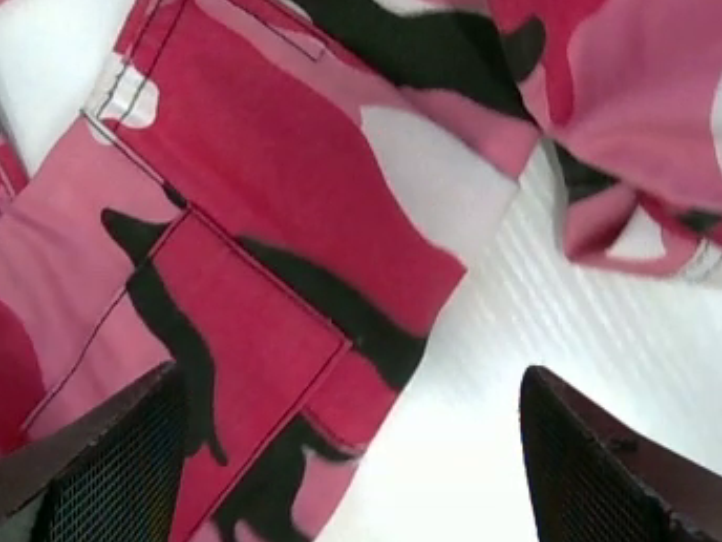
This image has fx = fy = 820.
Q1. Any idea how far the surface at (624,164) is from the surface at (280,215) in millimetres?
A1. 97 mm

Q2. Relative to the camera, is the surface at (624,164) nearer than the surface at (454,360)? Yes or no?
A2. Yes

Q3. Using depth, how far is the surface at (454,360) from the surface at (548,244) in millimetres?
A3. 46 mm

Q4. depth of the surface at (68,404)
Measure in millimetres.
A4. 268 mm

Q5. Work out how far the surface at (49,305) is from the camera's viewpoint. Measure in millimetres.
A5. 265 mm

